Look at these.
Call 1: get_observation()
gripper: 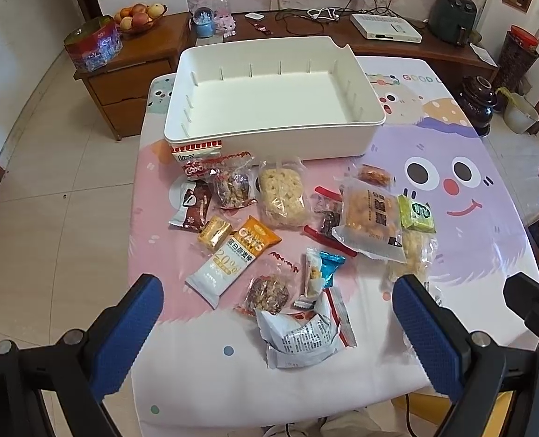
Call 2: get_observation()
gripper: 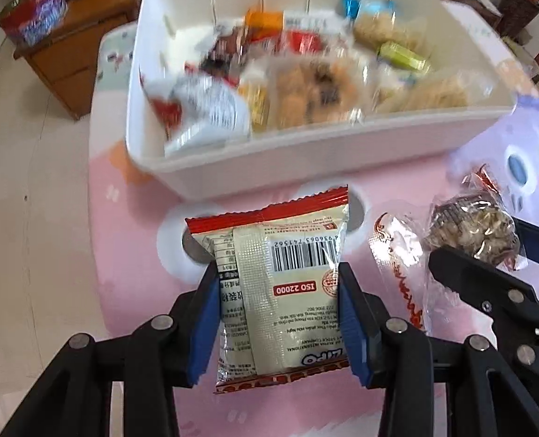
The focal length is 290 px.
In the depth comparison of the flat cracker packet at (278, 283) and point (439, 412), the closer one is the flat cracker packet at (278, 283).
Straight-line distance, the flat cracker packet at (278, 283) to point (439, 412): nine inches.
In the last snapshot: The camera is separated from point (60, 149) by thirty-eight inches.
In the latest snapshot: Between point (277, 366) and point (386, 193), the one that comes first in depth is point (277, 366).
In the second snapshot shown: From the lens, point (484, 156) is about ten inches away.
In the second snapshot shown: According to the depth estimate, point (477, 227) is five inches from the camera.
